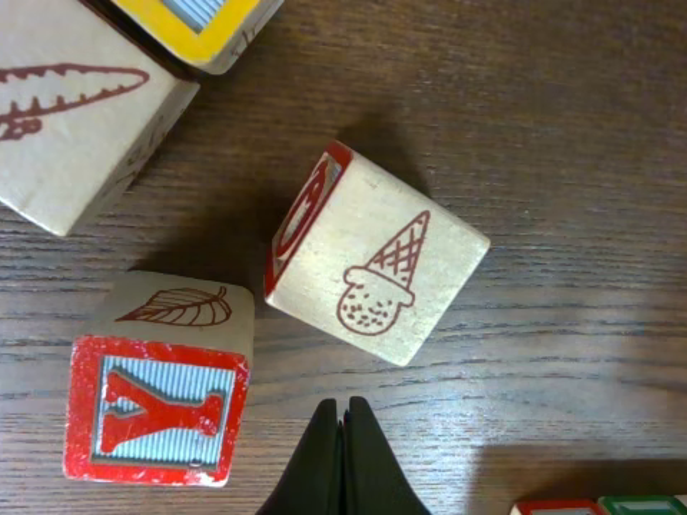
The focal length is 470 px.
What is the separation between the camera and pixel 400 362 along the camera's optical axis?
8.9cm

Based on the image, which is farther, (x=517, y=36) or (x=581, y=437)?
(x=581, y=437)

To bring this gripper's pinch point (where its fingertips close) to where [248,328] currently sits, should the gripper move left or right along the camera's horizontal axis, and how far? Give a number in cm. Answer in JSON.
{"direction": "left", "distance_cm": 1.9}

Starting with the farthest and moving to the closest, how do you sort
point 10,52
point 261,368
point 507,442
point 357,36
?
1. point 507,442
2. point 261,368
3. point 357,36
4. point 10,52

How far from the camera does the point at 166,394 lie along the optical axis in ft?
0.27

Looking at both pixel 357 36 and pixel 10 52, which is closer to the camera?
pixel 10 52

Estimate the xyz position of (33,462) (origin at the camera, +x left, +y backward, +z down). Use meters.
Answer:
(0.078, -0.116, 0.052)

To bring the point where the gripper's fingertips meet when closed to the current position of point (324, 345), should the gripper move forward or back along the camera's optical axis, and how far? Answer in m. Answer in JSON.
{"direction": "forward", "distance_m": 0.024}

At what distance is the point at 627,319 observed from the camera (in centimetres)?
13.2

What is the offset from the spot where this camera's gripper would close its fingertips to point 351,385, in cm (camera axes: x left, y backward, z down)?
(-0.2, -2.9, 0.0)

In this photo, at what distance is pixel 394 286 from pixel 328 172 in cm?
2.4

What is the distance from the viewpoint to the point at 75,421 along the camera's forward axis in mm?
81

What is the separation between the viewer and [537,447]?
5.59 inches

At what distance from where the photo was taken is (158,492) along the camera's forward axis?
12.5 centimetres

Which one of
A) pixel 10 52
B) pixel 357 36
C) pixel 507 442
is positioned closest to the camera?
pixel 10 52

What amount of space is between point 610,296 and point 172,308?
0.11m

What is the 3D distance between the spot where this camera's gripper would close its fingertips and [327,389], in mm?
28

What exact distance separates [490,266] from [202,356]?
0.07m

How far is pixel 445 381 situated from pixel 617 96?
84 mm

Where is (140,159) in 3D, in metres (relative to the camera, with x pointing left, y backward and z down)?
(0.037, -0.086, -0.018)

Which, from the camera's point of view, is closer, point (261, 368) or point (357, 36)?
point (357, 36)

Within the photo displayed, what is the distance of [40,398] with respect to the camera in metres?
0.11

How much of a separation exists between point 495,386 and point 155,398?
9.2 cm

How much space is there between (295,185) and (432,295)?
0.134 ft

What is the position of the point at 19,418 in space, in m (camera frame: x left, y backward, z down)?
(0.078, -0.112, 0.039)

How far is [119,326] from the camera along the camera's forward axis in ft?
0.26

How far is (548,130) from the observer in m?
0.11
